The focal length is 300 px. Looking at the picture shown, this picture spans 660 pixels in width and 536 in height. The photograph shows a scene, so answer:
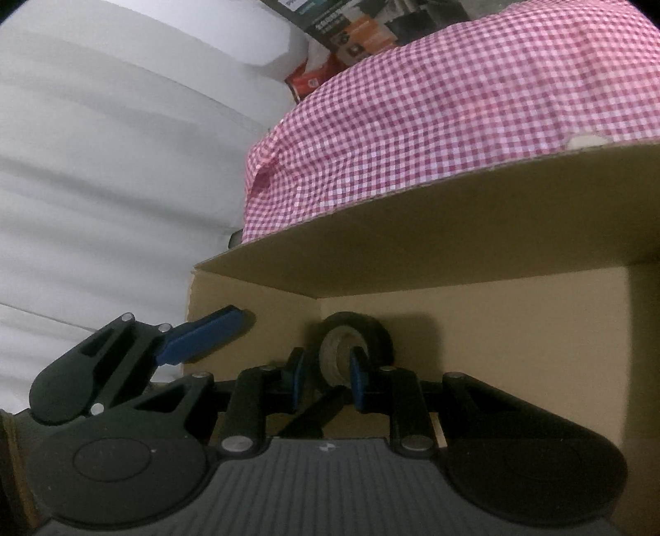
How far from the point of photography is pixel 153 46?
72.9cm

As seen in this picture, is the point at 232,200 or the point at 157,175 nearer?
the point at 157,175

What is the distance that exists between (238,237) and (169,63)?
0.799 metres

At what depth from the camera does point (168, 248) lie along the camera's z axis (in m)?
1.033

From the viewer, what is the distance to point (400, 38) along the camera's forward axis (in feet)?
2.214

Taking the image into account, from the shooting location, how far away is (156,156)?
0.918 meters

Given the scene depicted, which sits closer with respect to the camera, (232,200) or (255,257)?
(255,257)

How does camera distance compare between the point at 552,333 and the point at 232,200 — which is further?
the point at 232,200

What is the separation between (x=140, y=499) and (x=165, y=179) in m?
1.157

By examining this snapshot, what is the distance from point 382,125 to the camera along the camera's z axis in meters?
0.198

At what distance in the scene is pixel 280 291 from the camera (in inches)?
8.45

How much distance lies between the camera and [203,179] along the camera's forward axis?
1.061 metres

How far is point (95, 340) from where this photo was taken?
150 millimetres

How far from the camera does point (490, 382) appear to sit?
13.8cm

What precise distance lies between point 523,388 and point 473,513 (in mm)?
117

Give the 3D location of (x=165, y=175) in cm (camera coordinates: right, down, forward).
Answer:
(-58.7, -38.4, 96.0)

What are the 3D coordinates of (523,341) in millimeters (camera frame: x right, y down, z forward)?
(97, 30, 129)

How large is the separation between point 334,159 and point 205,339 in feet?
0.551

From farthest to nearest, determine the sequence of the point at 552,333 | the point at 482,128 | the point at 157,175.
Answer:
1. the point at 157,175
2. the point at 482,128
3. the point at 552,333

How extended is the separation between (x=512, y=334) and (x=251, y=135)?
124.4cm

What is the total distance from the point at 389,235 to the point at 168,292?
111.2cm

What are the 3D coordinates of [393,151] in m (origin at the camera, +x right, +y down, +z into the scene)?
(0.046, -0.089, 0.198)

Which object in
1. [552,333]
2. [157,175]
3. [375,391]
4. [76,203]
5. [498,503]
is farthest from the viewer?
[157,175]
